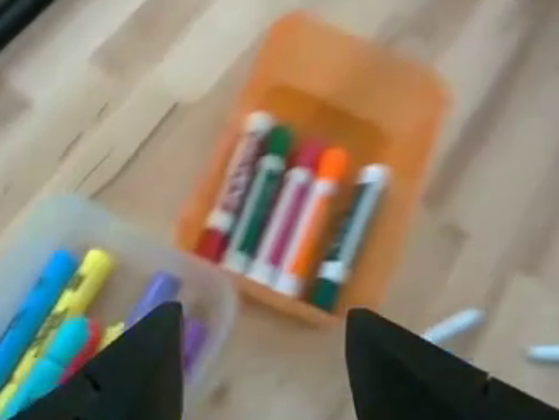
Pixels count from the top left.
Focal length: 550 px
The camera depth at the spot at pixel (257, 390) is 34.8 cm.
The spot at pixel (397, 291) has a depth from the camera of 39.1 cm.
The depth of the spot at pixel (4, 264) is 33.8 cm.
The image puts the spot at pixel (185, 63) at a depth of 41.9 cm.
